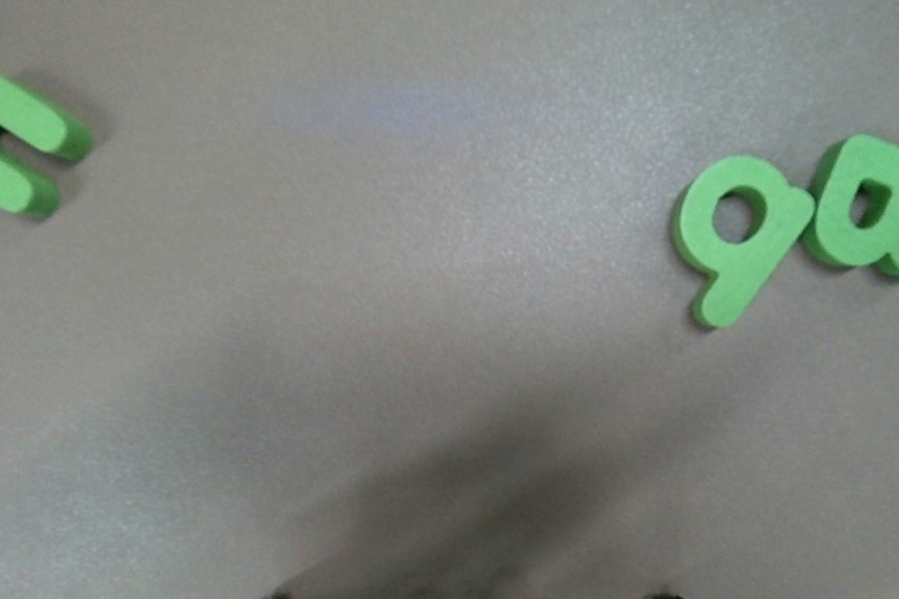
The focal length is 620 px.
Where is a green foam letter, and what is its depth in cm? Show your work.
Location: (738, 266)
Edge pixels: (681, 203), (772, 270)
Span in the image = sqrt((772 - 681)^2 + (270 - 203)^2) = 113 px
Real span ≈ 2.3 cm
Depth = focal length * real span / span in the image = 620 * 2.3 / 113 = 12.6 cm
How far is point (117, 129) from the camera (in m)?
0.131
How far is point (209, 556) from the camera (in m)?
0.144
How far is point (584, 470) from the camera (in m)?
0.140
